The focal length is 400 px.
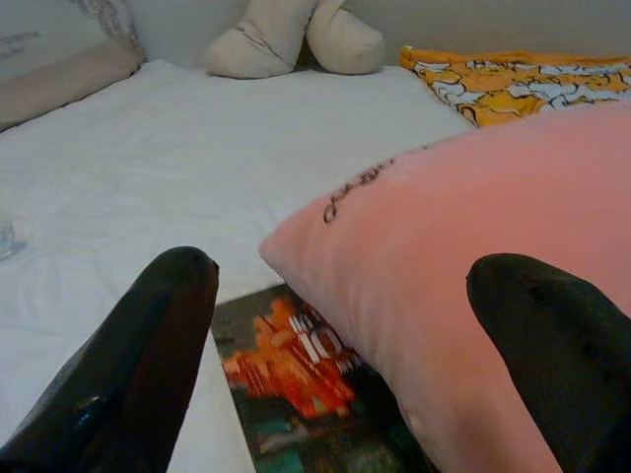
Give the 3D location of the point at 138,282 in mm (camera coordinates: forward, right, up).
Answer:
(80, -36, -10)

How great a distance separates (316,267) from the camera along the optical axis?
9.33 inches

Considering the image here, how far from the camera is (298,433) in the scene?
0.226 m

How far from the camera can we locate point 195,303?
0.283 ft

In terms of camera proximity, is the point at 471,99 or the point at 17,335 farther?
the point at 471,99

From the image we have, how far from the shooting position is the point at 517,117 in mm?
707

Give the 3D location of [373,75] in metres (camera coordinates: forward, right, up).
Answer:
(1.001, 0.141, 0.402)

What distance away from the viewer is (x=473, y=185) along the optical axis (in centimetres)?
19.8

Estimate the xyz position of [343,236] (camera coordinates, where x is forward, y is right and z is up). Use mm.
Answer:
(223, 15, -1)

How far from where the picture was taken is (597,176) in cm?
19.0

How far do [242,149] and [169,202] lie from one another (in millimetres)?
174

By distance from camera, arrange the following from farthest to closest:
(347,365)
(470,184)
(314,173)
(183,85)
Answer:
1. (183,85)
2. (314,173)
3. (347,365)
4. (470,184)

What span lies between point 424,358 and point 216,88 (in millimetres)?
883

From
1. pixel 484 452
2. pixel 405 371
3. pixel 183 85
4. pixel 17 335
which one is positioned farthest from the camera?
pixel 183 85

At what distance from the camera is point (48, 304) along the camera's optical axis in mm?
325

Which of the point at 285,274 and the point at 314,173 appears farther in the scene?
the point at 314,173

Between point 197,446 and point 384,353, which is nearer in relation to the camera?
point 384,353

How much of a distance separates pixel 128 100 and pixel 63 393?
924mm

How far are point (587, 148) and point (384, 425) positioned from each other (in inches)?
7.45

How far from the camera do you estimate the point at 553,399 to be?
0.074 meters

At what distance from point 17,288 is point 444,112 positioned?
2.343 feet

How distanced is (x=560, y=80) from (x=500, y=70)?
0.466ft

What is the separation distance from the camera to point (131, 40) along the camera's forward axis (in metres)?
1.089
